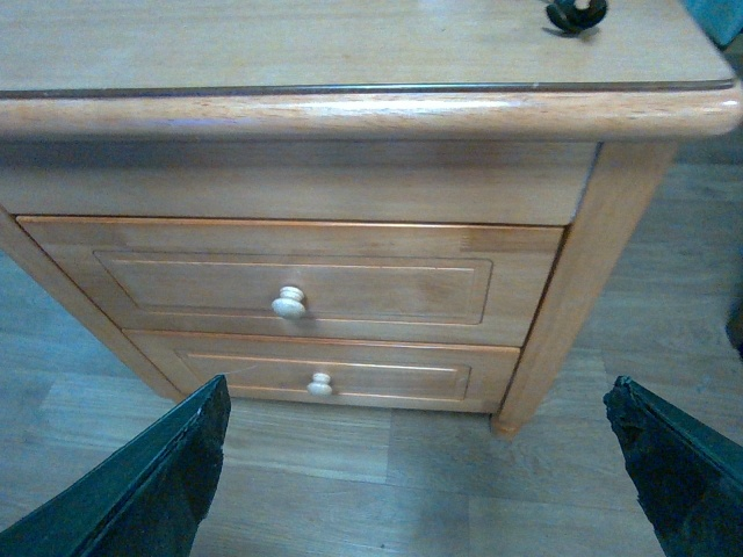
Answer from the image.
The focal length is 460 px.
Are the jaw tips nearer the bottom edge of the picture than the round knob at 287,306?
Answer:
Yep.
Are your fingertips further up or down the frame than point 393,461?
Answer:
Up.
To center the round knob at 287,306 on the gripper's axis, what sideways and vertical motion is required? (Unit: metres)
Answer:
Left: 0.069 metres, down: 0.109 metres.
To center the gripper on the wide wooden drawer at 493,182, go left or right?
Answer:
Right.
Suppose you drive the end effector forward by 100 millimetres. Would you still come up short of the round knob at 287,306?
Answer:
Yep.
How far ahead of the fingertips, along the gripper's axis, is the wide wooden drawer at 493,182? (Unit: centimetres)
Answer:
Approx. 16.3 centimetres.
